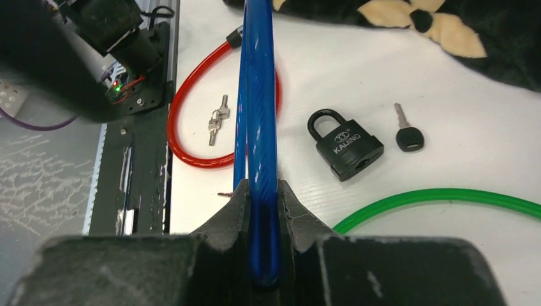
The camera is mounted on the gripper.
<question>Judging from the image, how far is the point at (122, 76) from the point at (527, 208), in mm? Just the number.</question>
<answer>577</answer>
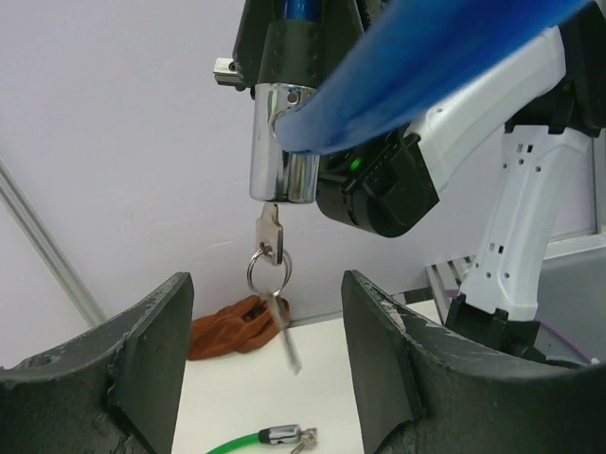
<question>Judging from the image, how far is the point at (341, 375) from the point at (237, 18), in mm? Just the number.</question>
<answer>570</answer>
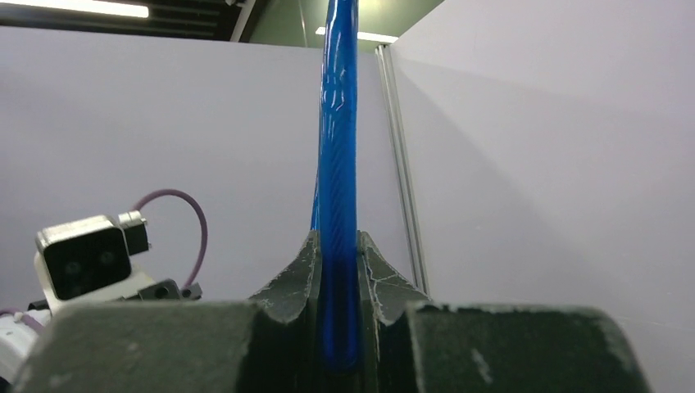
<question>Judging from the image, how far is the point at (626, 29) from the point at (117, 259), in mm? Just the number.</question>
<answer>705</answer>
